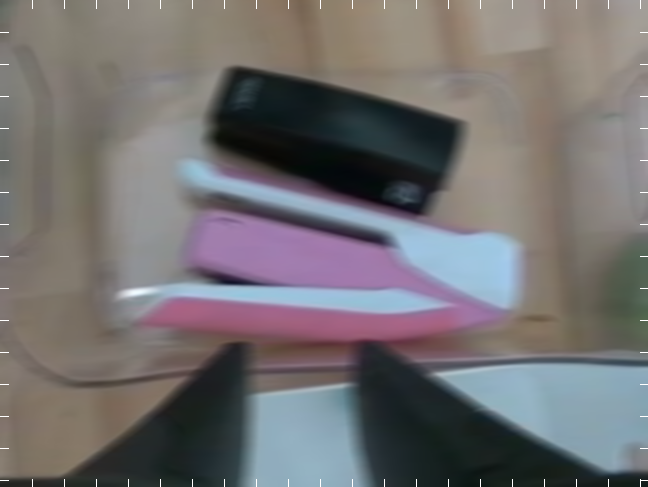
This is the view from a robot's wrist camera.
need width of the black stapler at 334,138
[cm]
I'd estimate 4.5 centimeters.
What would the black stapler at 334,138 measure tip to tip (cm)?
My estimate is 11.1 centimeters.
